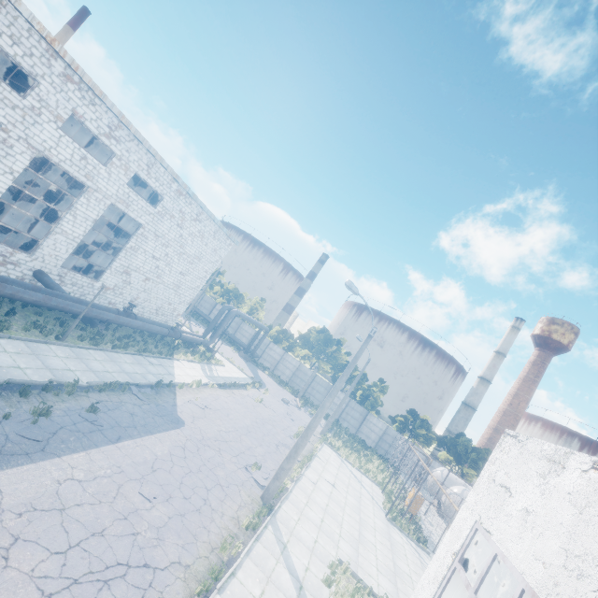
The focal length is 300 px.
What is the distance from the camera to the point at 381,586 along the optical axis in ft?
41.3

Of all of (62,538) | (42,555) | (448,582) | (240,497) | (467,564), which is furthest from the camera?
(240,497)

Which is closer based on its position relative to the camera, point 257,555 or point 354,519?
point 257,555

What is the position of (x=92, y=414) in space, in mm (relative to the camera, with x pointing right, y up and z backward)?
(-7576, -4224, -10945)

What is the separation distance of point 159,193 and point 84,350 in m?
12.3

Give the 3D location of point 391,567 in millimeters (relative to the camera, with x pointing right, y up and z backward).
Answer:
(4523, -13069, -14547)

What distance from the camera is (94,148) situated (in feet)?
86.9

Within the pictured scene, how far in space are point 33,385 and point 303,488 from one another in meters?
13.4

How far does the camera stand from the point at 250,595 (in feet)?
27.2

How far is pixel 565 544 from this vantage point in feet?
18.2

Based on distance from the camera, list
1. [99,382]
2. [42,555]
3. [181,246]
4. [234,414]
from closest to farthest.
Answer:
1. [42,555]
2. [99,382]
3. [234,414]
4. [181,246]

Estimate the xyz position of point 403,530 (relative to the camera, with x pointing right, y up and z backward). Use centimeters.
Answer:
(691, -1535, -1984)

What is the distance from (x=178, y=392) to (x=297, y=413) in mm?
16941

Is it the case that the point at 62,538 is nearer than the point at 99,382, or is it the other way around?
the point at 62,538

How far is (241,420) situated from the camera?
65.0ft

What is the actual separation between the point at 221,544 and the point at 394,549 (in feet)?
41.3

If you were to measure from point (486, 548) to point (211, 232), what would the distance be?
90.3ft

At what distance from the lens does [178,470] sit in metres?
11.2

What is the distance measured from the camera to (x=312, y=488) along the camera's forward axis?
17.1m

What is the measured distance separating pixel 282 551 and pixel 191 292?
24.4m

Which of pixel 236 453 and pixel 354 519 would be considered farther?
pixel 354 519

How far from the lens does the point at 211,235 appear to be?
28562 millimetres

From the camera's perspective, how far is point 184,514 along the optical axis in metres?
9.44
